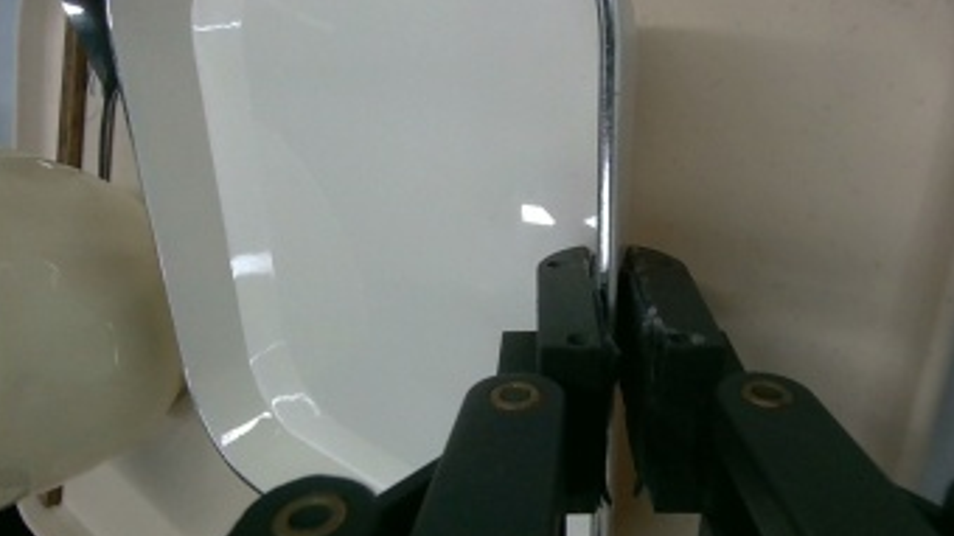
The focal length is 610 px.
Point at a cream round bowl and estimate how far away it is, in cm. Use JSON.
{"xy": [79, 357], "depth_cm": 17.1}
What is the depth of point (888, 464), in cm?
10.3
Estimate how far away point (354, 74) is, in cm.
13.5
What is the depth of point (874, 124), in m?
0.101
